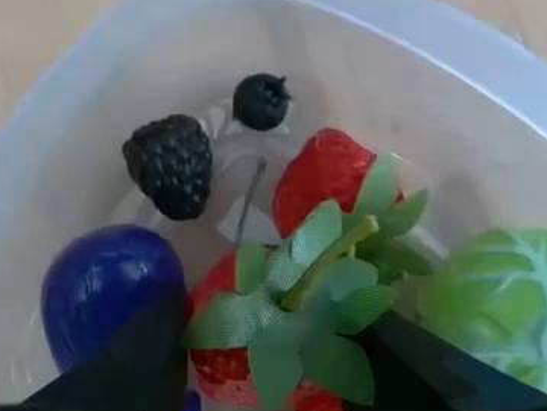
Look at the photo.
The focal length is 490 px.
Order the blackberry near (170, 165) and pixel (224, 297) by distance to the camera: which is closest?
=> pixel (224, 297)
From where this photo was taken, how far away is the small dark berry near (257, 102) in m?
=> 0.134
Q: distance between the small dark berry near (257, 102) and the blackberry near (170, 165) in m?
=> 0.030
